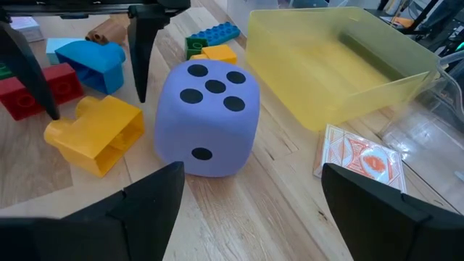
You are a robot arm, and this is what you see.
the purple die less than 4.1 centimetres from the end effector fingertips
A. No B. Yes
A. No

